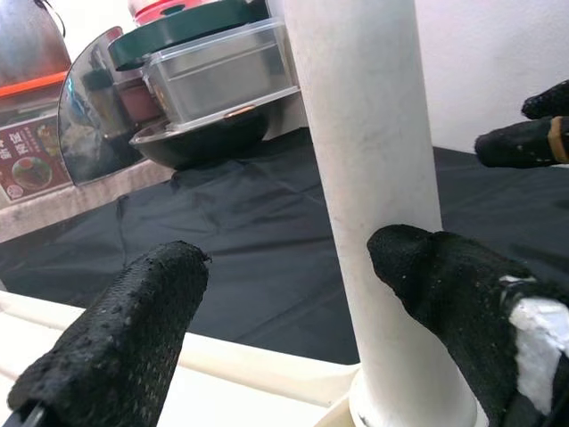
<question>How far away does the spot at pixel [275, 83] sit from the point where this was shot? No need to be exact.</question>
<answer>about 80 cm</answer>
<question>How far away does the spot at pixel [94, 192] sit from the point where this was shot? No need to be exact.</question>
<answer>about 102 cm</answer>
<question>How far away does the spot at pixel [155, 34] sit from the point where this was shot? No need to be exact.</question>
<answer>about 71 cm</answer>
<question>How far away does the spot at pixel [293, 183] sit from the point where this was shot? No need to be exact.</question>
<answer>about 53 cm</answer>
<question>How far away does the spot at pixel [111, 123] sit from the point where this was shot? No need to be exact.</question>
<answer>about 103 cm</answer>
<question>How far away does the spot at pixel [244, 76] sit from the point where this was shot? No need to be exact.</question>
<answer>about 77 cm</answer>
